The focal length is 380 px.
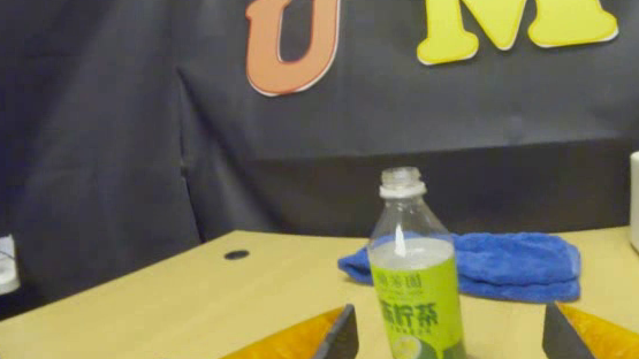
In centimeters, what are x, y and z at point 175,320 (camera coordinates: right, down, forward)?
(-25.0, 24.9, 52.0)

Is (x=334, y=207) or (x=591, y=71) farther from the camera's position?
(x=334, y=207)

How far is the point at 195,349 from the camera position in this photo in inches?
17.04

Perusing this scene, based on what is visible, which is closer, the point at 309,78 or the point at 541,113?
the point at 541,113

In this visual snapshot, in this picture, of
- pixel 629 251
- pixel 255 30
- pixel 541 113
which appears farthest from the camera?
pixel 255 30

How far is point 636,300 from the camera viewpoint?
28.1 centimetres

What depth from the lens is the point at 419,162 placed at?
26.19 inches

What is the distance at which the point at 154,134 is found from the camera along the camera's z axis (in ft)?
3.643

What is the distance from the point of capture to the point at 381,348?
333mm

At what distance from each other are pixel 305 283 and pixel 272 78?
565 millimetres

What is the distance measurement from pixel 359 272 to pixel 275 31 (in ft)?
2.251

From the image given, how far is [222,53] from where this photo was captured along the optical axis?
1.010 meters

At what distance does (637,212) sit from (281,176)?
2.451 feet

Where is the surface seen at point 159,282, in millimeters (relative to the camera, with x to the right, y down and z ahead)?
(-352, 238, 692)

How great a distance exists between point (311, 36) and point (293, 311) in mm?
646

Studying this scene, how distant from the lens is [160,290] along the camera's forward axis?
2.127ft

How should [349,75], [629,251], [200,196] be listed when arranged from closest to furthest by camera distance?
[629,251]
[349,75]
[200,196]

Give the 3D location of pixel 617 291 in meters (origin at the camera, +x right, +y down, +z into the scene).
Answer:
(0.334, 0.168, 0.314)

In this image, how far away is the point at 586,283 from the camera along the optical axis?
0.359m

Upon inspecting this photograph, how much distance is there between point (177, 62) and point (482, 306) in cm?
122.5

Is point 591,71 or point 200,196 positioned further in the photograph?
point 200,196

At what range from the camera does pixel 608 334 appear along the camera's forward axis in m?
0.090

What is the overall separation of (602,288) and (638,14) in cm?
48.9
